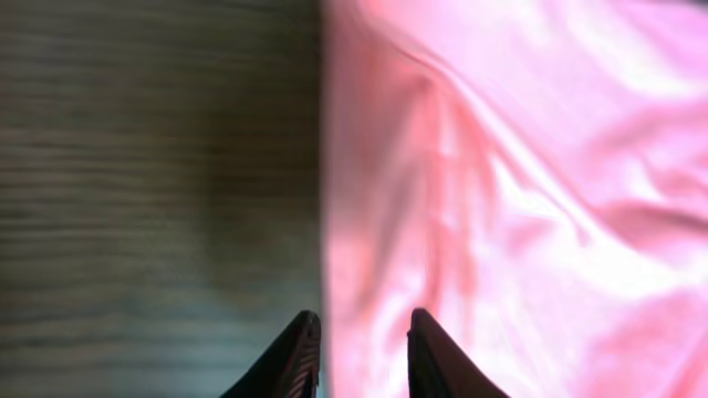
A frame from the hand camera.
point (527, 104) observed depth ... 17.4 cm.
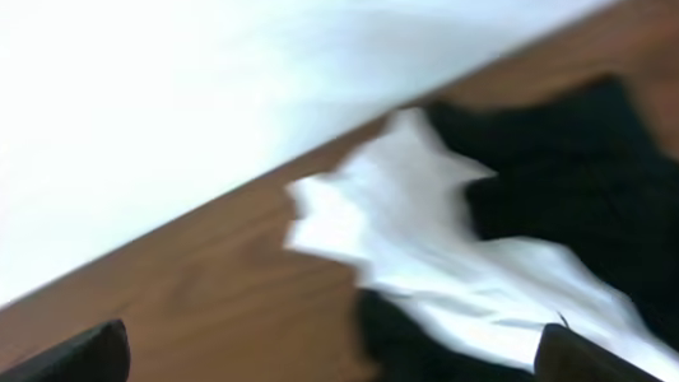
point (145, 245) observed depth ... 42.8 cm.
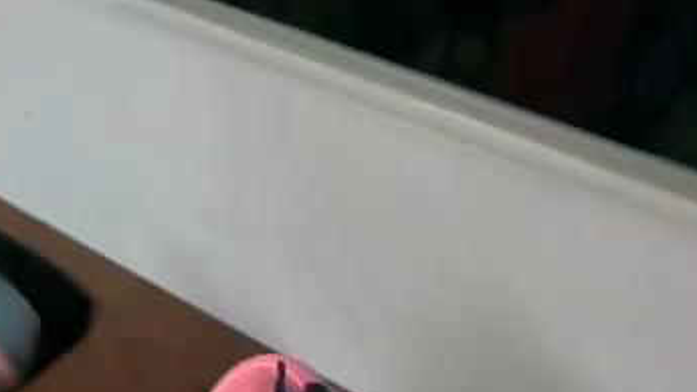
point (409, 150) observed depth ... 60.3 cm.
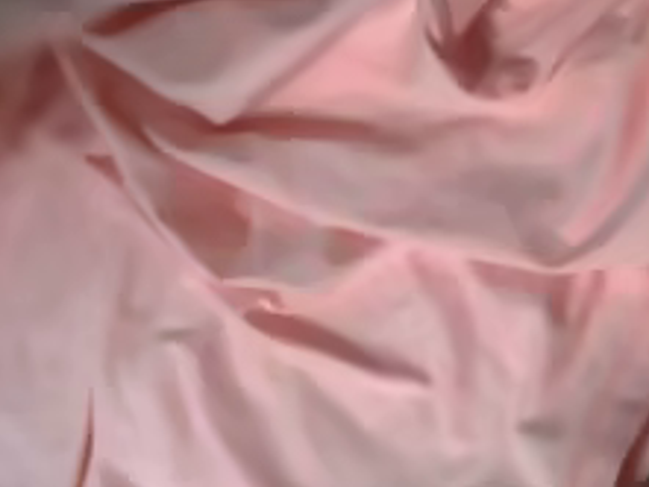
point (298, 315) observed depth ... 37.2 cm.
